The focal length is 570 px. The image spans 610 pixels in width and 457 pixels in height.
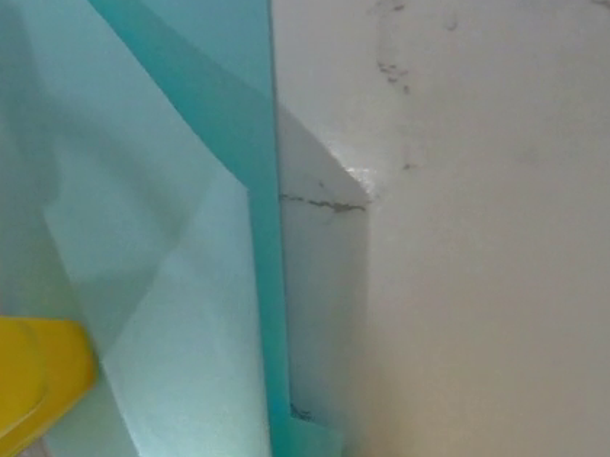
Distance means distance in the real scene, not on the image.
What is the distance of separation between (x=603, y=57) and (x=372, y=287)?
0.147 ft

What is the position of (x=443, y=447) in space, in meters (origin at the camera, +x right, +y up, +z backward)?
(0.022, -0.034, -0.087)

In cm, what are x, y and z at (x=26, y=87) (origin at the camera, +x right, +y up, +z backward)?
(-6.9, 3.5, -14.3)

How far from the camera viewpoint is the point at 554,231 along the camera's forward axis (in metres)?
0.078

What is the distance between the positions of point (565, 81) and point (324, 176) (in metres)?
0.038

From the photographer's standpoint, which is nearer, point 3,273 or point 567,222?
point 567,222

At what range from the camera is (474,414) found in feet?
0.277

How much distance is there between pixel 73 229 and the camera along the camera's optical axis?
0.136 m

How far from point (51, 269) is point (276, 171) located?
7.4 cm

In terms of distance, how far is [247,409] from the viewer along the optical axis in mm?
107

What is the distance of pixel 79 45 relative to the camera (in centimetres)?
13.0

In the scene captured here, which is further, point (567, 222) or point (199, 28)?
point (199, 28)

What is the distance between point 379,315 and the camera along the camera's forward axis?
3.64 inches

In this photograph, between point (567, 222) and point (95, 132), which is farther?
point (95, 132)

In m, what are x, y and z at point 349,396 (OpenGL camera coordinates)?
(0.008, -0.029, -0.096)

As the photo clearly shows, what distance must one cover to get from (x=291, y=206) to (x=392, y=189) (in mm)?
19

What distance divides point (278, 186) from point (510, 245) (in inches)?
1.61

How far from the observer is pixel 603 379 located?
7.5cm

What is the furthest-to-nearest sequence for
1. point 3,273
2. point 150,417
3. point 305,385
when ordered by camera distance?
1. point 3,273
2. point 150,417
3. point 305,385

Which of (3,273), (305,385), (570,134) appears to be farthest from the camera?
(3,273)

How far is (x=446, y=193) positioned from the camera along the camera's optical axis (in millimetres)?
86

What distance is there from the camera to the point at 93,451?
136 millimetres

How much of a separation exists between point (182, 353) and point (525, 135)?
0.249 feet
